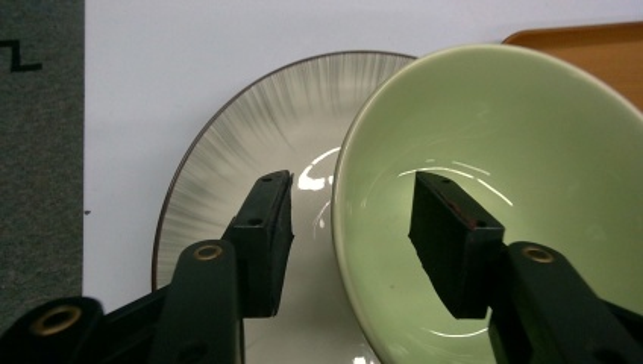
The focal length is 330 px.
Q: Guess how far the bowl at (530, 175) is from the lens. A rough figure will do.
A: approximately 14 cm
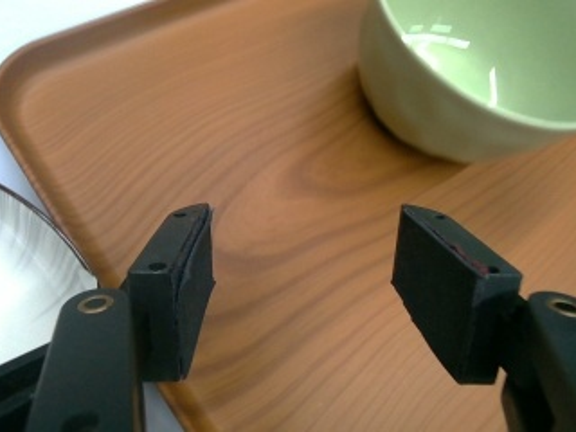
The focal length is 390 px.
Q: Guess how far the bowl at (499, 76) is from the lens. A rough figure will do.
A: approximately 23 cm
